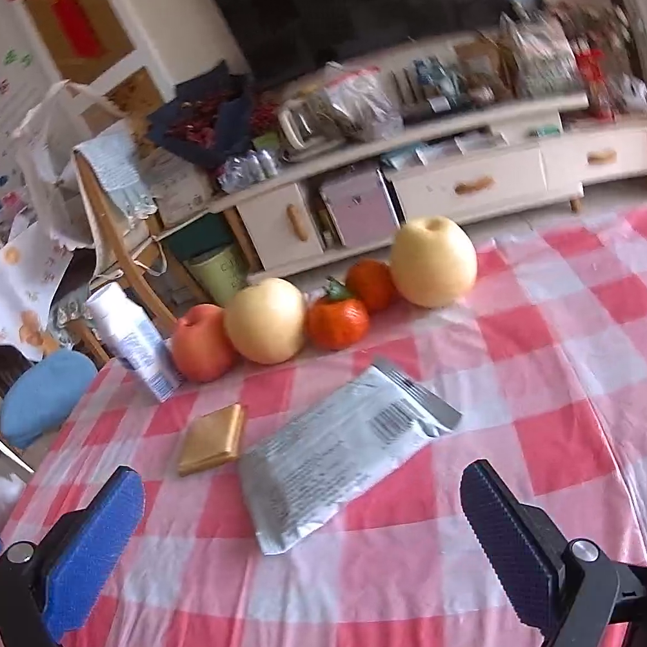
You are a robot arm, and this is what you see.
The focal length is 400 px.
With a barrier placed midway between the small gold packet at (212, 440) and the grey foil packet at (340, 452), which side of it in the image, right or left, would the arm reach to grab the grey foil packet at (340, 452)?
Right
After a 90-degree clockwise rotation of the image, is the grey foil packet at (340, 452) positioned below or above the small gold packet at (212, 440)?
Below
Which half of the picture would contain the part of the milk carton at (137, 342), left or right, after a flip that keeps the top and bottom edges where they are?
Right
